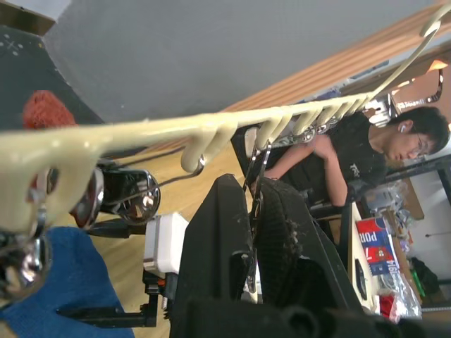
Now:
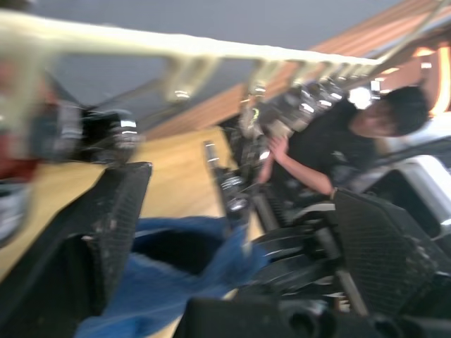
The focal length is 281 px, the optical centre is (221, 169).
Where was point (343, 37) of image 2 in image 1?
[348, 51]
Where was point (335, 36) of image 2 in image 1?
[340, 50]
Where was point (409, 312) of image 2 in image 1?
on the gripper
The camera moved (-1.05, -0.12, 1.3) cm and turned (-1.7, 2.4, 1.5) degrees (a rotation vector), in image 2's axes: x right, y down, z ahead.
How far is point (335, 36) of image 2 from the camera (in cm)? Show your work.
Same point in image 1: (340, 50)
Lens distortion: small
With the camera's turn undone = (340, 50) rotated by (1.7, -2.4, -1.5) degrees = (325, 39)
Parallax in x = 325 − 335 = -10 px
Pixels from centre = 325 − 221 = 104 px
Depth = (focal length × move right − pixels from centre × move ahead) / parallax = (281 × (-1.05) − 104 × 1.3) / (-10) = (-295.05 − 135.2) / (-10) = -430.25 / (-10) = 43.0 cm
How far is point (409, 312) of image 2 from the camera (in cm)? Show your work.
Same point in image 1: it moves with the camera, so can't triangulate
Depth by eye ≈ 6.8 cm
